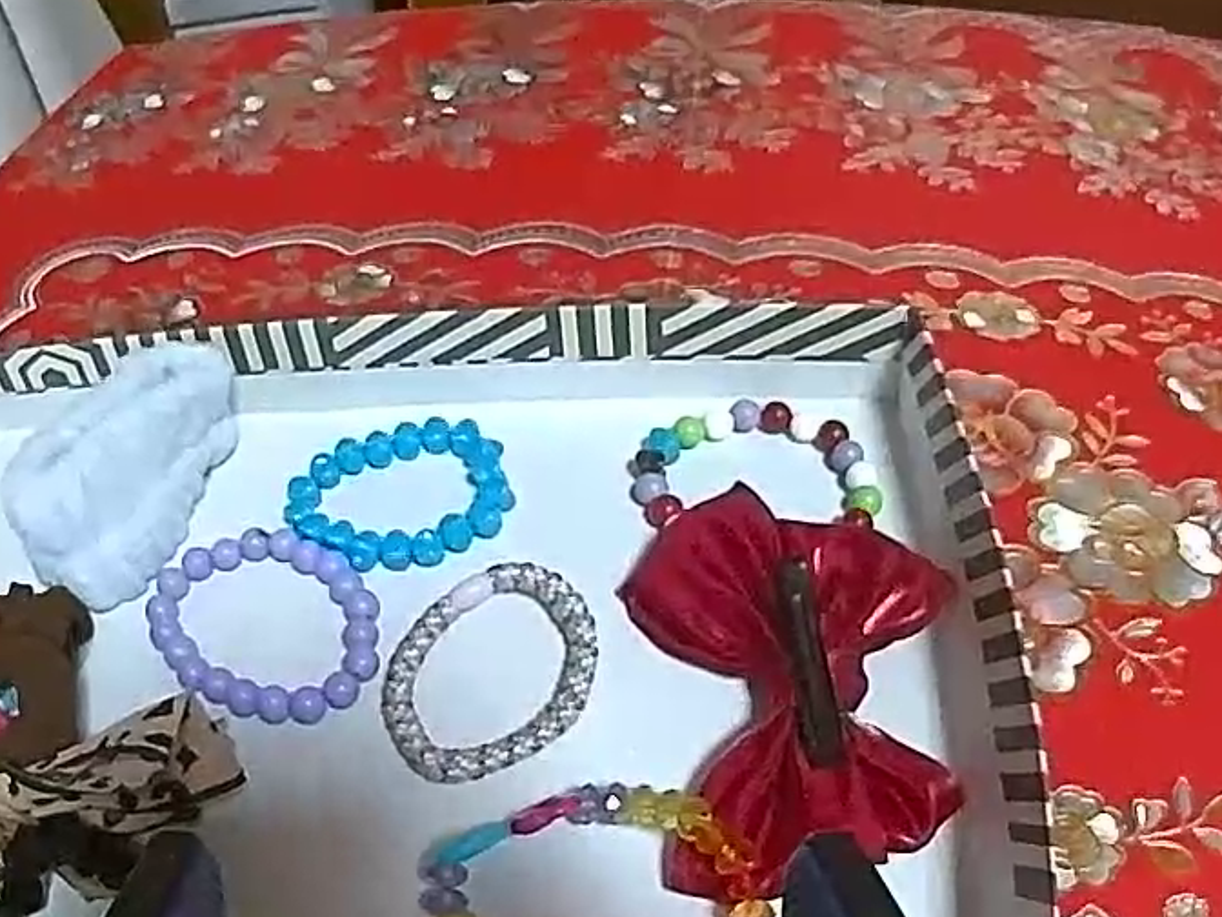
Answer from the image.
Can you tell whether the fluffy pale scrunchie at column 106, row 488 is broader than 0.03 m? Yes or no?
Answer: Yes.
